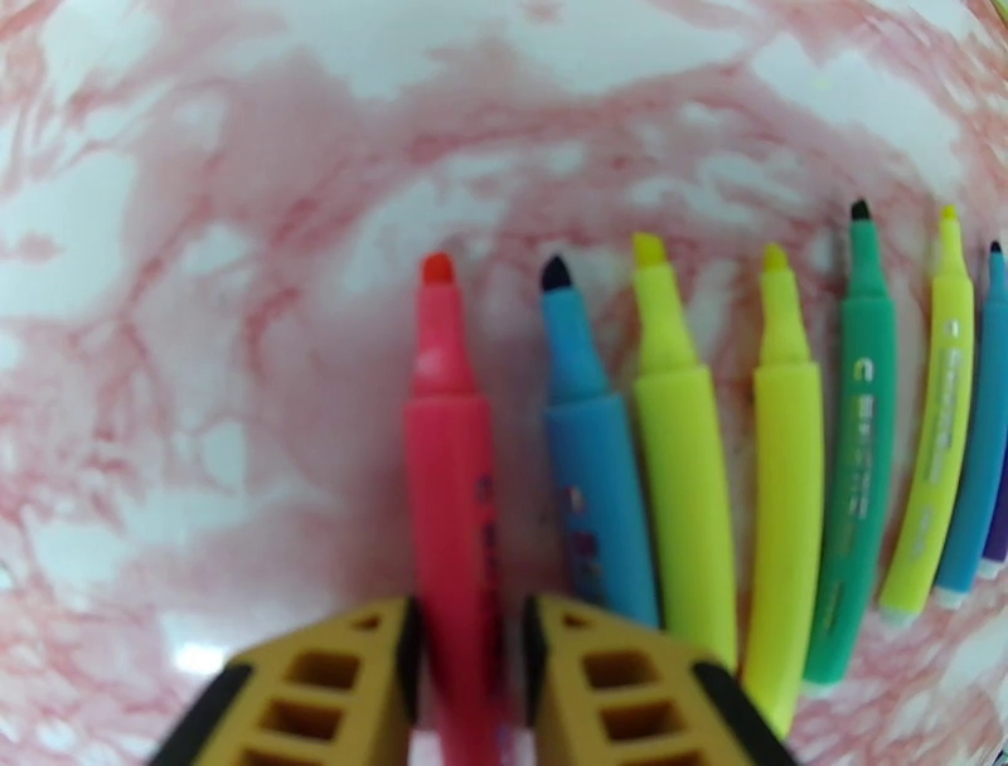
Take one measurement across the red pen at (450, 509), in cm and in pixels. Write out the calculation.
Actual size ≈ 1.5 cm
Edges: (409, 511), (494, 507)
Size in pixels = sqrt((494 - 409)^2 + (511 - 507)^2) = 85 px
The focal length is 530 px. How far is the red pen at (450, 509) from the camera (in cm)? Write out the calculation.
Distance = focal length * actual size / size in pixels = 530 * 1.5 / 85 = 9.4 cm
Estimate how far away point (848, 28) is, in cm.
11.1
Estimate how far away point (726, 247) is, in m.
0.104
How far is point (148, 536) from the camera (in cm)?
9.5
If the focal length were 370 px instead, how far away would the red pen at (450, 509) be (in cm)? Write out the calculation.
Distance = focal length * actual size / size in pixels = 370 * 1.5 / 85 = 6.5 cm
